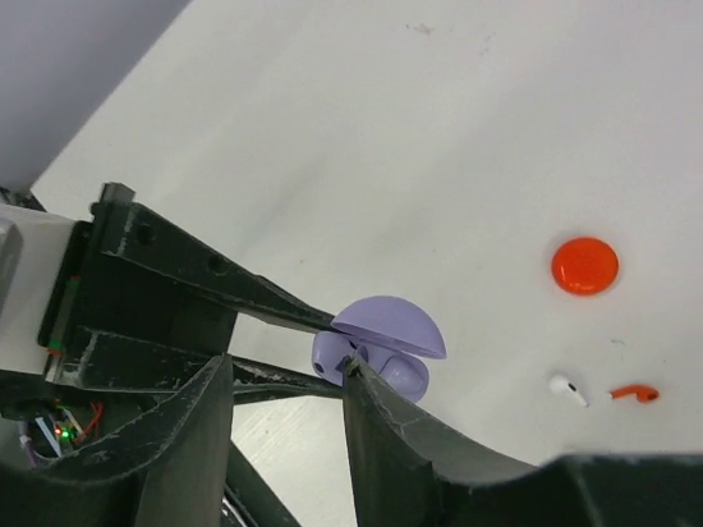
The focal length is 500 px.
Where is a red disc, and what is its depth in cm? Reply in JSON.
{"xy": [584, 262], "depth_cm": 40.6}
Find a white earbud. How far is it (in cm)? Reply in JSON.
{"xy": [559, 384], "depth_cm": 40.4}
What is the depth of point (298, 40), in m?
0.547
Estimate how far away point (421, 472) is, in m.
0.066
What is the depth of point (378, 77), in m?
0.509
